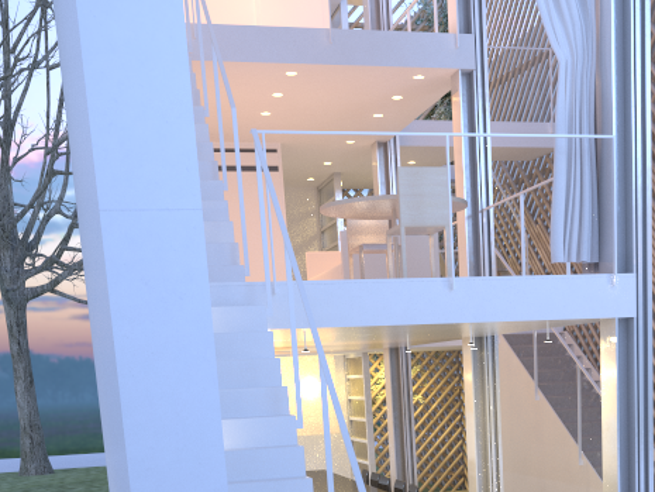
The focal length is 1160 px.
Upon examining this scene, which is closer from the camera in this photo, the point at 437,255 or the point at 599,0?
the point at 599,0

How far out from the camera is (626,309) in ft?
15.1

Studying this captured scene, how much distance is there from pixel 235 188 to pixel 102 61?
5833mm

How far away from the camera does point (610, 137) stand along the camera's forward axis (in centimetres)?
464

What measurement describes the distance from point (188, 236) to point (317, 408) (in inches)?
160

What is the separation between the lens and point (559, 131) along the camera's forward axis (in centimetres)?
473

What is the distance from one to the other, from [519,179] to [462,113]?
3.12 metres

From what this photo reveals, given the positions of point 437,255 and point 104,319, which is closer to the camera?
point 104,319

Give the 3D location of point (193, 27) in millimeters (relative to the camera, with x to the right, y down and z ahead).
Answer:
(-612, -960, 6281)

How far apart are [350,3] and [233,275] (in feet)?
19.7

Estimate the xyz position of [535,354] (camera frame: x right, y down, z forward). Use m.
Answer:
(1.37, 0.67, 7.84)

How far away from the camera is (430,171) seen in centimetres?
467

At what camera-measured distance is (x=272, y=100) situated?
7155mm

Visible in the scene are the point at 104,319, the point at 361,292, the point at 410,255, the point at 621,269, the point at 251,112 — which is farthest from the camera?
the point at 251,112

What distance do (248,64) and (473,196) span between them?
1.30 meters

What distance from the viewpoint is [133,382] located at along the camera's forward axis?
237 cm

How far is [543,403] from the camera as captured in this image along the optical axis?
7.77 metres

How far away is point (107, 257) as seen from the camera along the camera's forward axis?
2390mm

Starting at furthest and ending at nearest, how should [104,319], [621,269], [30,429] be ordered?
[30,429], [621,269], [104,319]

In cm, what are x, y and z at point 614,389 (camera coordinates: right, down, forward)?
(112, 53, 458)

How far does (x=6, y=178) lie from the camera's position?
1569cm

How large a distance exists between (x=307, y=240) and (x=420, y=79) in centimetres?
356

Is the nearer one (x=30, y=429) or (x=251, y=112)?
(x=251, y=112)
